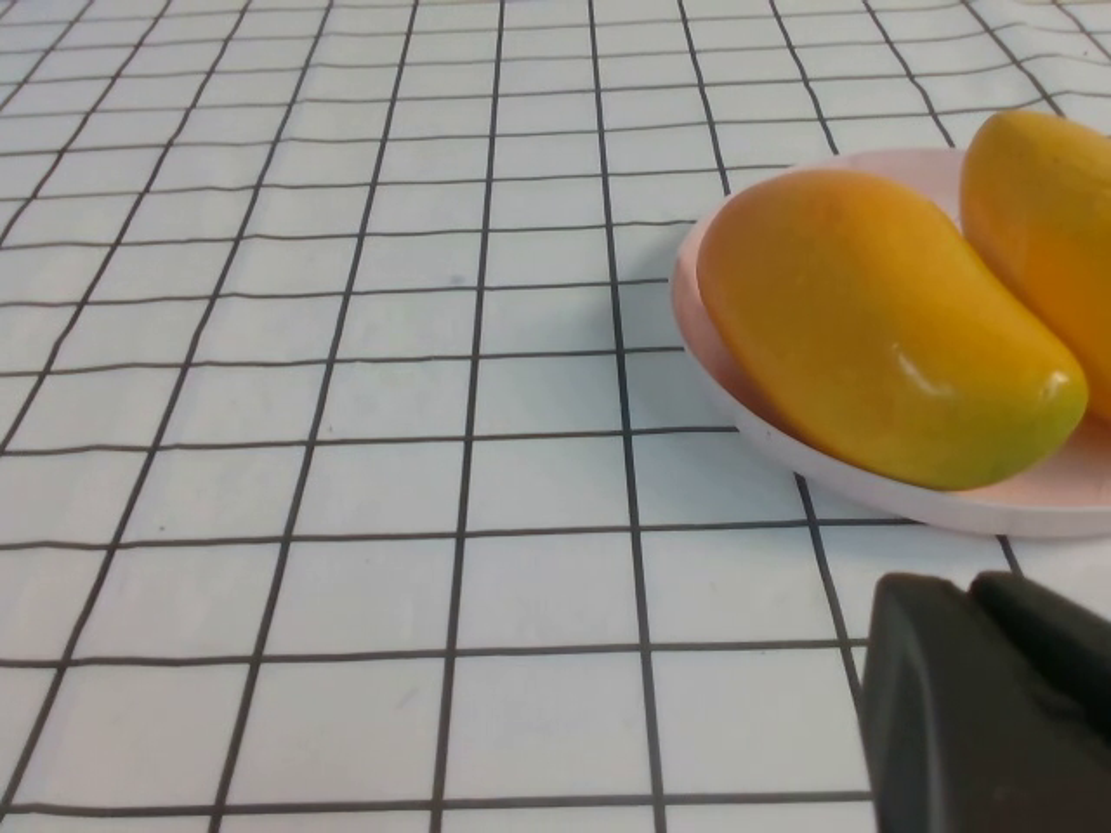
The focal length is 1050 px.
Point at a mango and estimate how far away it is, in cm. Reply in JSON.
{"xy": [893, 354], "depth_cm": 25.7}
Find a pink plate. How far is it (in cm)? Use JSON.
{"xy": [1059, 498], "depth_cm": 28.6}
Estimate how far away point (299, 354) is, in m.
0.359
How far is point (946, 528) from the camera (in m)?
0.284
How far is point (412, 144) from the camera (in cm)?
46.7
